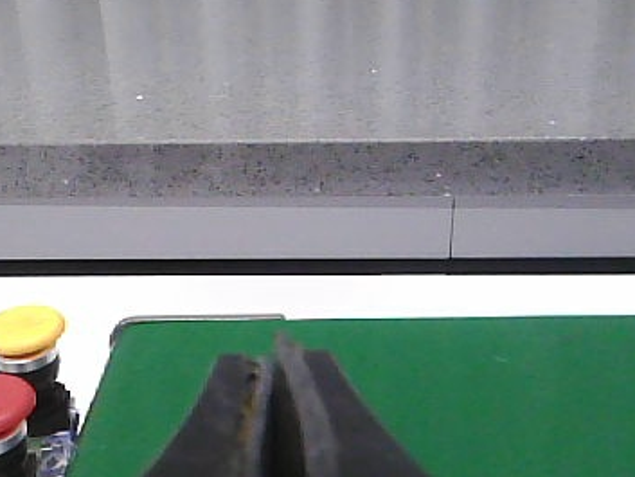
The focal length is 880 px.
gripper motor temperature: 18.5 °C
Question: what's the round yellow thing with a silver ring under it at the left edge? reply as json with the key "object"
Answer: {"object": "push button"}

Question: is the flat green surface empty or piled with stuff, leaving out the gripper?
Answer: the part of the green surface in view looks empty.

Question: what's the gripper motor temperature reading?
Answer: the gripper motor temperature is 18.5 °C.

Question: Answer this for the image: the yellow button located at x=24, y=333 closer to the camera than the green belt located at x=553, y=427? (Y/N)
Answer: N.

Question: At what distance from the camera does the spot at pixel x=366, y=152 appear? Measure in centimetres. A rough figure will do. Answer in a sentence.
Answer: Along the camera's viewing axis, the spot at pixel x=366, y=152 is 56 cm out.

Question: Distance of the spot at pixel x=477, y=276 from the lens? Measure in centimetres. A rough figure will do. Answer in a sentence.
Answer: The distance from the camera to the spot at pixel x=477, y=276 comes out to 59 cm.

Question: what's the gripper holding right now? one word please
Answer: nothing

